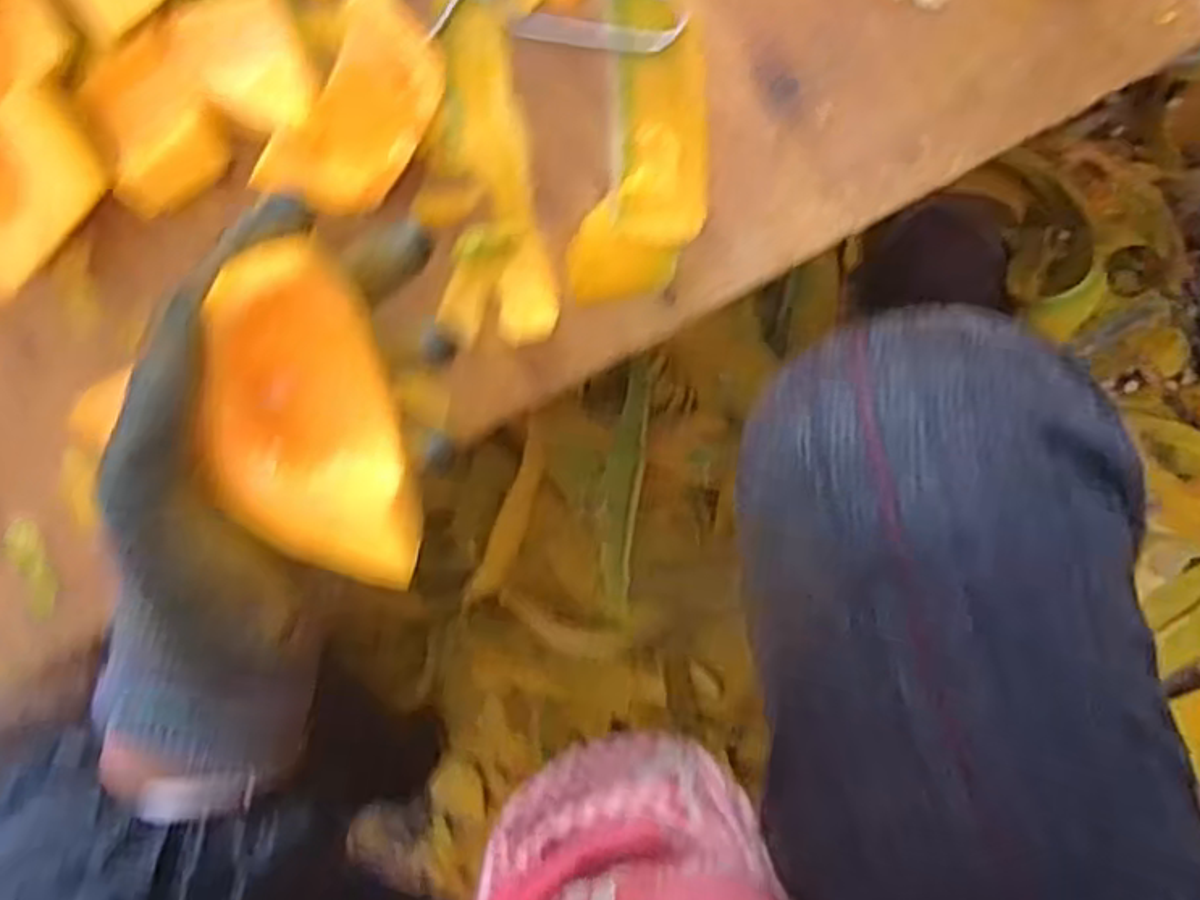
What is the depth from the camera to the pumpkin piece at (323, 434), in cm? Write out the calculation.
Opposite edges: (287, 236), (366, 586)
True size parallel to the image plane ≈ 11.3 cm
Size in pixels = sqrt((366 - 287)^2 + (586 - 236)^2) = 359 px
Focal length ≈ 960 px
Distance = focal length * true size / size in pixels = 960 * 11.3 / 359 = 30.2 cm
